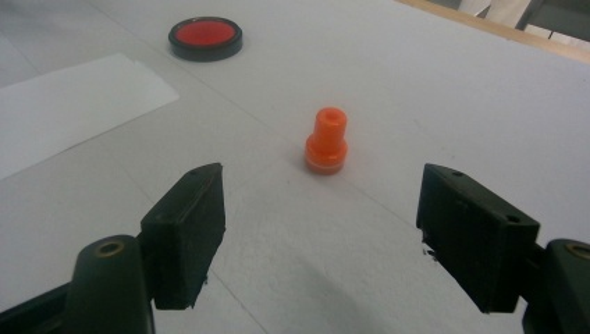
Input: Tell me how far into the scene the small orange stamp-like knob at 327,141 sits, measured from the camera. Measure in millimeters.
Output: 173
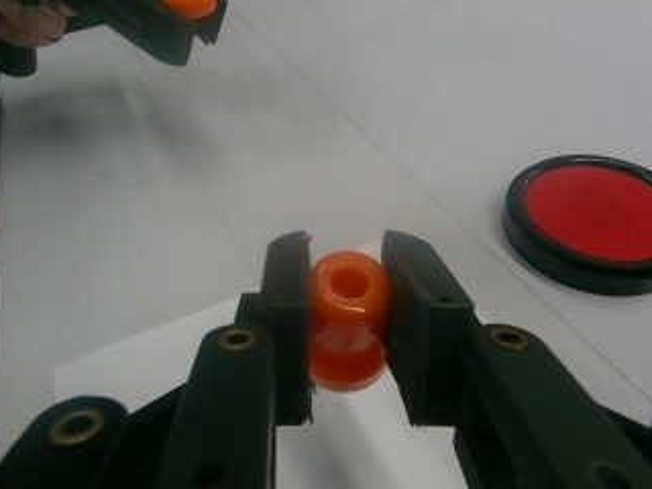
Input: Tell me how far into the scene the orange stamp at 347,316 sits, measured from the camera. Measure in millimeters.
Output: 90
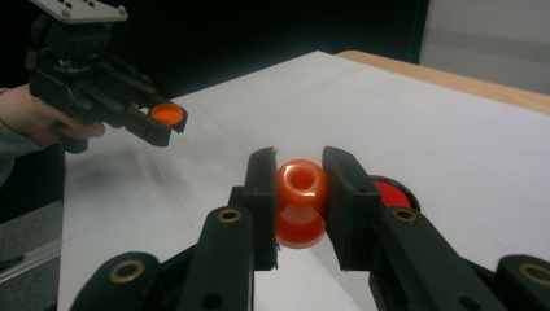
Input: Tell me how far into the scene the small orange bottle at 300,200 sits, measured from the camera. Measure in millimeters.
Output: 90
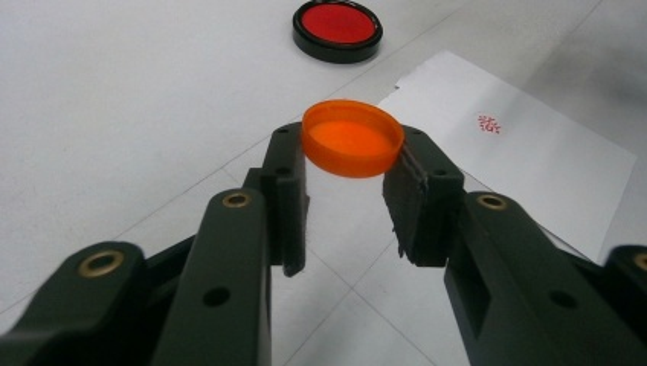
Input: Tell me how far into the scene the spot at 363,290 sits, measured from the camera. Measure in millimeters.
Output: 147
